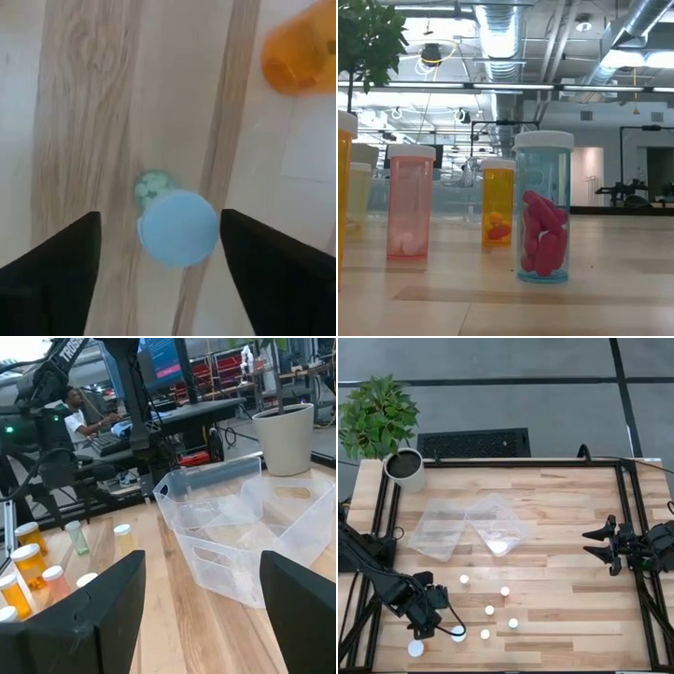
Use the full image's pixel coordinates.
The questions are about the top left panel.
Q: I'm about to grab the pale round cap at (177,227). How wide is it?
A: About 2.4 cm.
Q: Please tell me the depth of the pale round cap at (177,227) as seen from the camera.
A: About 9.4 cm.
